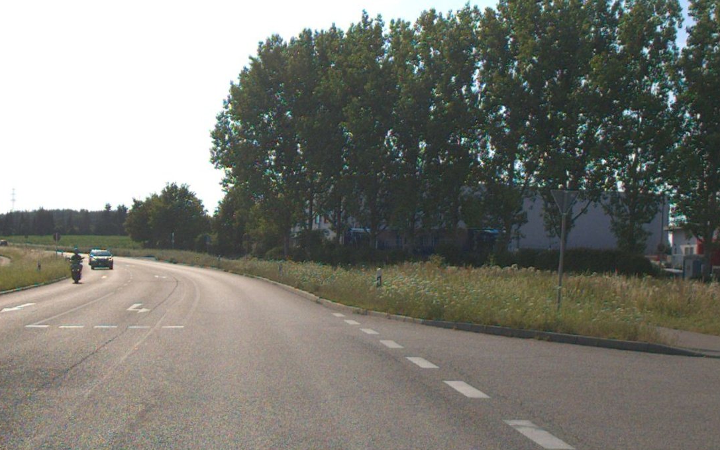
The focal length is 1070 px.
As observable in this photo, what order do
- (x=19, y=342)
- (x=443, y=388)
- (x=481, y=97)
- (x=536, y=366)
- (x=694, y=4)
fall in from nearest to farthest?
(x=443, y=388) < (x=536, y=366) < (x=19, y=342) < (x=694, y=4) < (x=481, y=97)

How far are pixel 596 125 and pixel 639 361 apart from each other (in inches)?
2261

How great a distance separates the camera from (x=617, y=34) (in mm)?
72304

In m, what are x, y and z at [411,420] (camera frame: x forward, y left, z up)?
(10.11, -0.48, -1.75)

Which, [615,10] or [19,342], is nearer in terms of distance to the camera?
[19,342]

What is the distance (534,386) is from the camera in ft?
42.1

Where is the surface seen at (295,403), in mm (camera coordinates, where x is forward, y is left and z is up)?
(11006, 664, -1758)

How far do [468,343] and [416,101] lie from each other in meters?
62.2

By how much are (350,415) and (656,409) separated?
3266 mm

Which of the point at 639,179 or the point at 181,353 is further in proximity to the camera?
the point at 639,179

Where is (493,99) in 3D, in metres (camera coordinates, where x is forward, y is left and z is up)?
(75.08, -9.12, 8.24)

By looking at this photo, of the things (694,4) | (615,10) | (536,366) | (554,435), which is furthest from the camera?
(615,10)

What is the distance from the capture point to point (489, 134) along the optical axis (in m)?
72.6

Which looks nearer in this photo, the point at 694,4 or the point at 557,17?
the point at 694,4

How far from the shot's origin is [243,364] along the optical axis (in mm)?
14904

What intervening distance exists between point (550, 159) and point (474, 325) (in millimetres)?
48657

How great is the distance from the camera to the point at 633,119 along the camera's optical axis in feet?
203

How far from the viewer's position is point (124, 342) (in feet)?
60.3

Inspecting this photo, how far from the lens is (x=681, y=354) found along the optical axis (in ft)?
58.1

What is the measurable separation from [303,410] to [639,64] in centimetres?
5968

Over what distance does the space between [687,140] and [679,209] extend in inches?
192

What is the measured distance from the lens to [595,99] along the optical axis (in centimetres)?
6337

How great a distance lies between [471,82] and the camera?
258 ft
